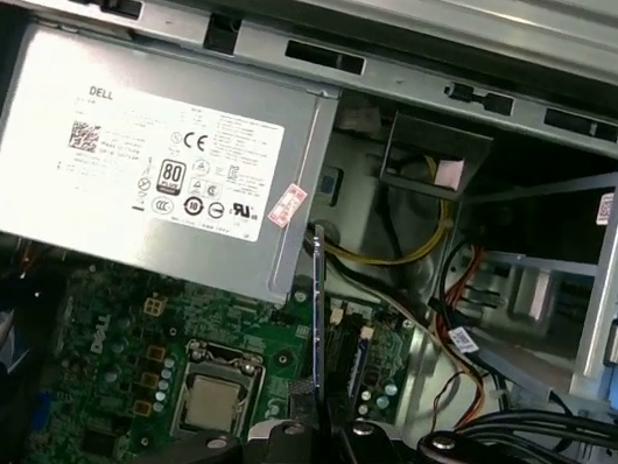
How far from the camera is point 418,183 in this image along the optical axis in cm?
16.9

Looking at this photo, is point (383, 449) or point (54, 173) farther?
point (54, 173)

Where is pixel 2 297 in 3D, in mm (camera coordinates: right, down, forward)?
(-143, 31, 210)

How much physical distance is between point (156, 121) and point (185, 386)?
19.6cm

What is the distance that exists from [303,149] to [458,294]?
156 mm

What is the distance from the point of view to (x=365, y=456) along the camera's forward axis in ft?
0.338

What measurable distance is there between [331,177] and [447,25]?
0.569ft

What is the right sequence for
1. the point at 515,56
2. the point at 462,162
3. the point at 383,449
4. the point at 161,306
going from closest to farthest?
the point at 383,449
the point at 515,56
the point at 462,162
the point at 161,306

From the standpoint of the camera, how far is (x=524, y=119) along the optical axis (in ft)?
0.527

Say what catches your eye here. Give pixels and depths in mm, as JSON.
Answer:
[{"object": "power supply", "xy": [153, 155], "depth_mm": 163}, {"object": "processor socket", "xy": [210, 400], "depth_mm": 299}]

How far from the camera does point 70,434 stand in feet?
0.981

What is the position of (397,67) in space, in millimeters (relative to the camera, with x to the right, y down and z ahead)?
(30, -56, 157)

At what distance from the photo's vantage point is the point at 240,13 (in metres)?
0.152

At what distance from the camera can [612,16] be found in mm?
152

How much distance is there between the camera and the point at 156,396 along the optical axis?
295mm

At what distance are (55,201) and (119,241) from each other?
0.028 meters

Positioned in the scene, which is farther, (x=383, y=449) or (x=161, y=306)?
(x=161, y=306)

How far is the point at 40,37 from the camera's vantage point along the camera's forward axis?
0.525ft
